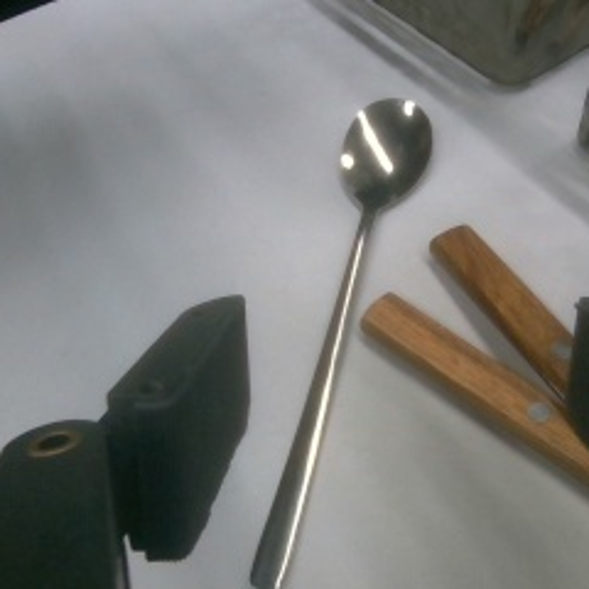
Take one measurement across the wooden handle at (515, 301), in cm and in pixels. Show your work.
Actual size ≈ 1.4 cm
Edge pixels: (494, 320), (528, 291)
Apparent size = √((528 - 494)² + (320 - 291)²) = 45 px
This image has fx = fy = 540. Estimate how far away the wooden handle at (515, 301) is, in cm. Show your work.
Depth = focal length × actual size / apparent size = 540 × 1.4 / 45 = 16.8 cm
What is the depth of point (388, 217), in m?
0.207
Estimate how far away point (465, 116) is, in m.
0.232
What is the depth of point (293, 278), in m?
0.197
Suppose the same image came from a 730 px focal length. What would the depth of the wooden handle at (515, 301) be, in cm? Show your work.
Depth = focal length × actual size / apparent size = 730 × 1.4 / 45 = 22.7 cm
